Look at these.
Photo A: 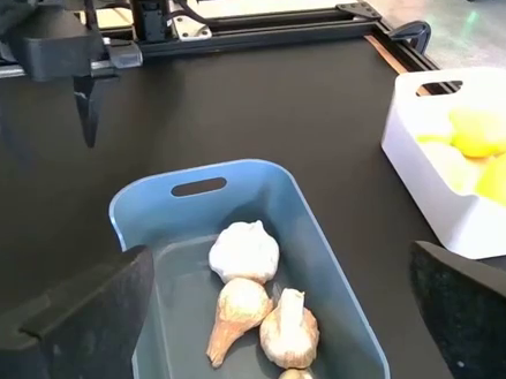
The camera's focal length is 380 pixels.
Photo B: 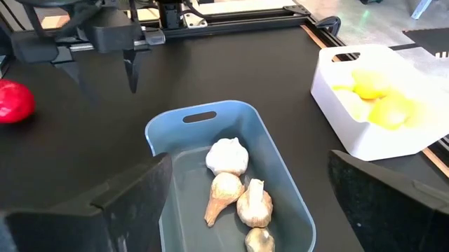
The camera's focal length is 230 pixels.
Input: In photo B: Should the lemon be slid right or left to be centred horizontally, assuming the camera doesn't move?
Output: Left.
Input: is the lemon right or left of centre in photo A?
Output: Right.
